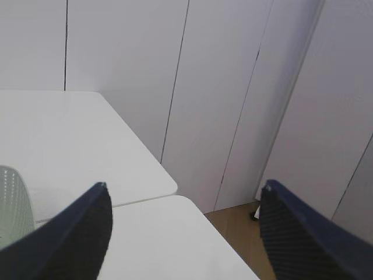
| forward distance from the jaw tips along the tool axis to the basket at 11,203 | 8.1 in |
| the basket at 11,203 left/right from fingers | left by 8.7 in |
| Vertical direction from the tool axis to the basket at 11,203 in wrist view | down |
